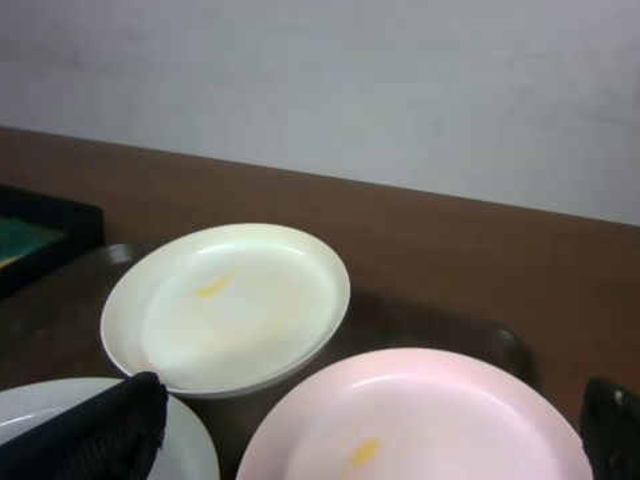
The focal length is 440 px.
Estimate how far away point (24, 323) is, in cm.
34.3
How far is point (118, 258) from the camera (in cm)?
42.3
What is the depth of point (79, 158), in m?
0.666
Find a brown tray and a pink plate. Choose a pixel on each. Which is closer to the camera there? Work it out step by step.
Brown tray: pixel (27, 343), depth ≈ 32.6 cm
Pink plate: pixel (408, 413), depth ≈ 28.7 cm
Compare the depths: 28.7 < 32.6
Answer: pink plate
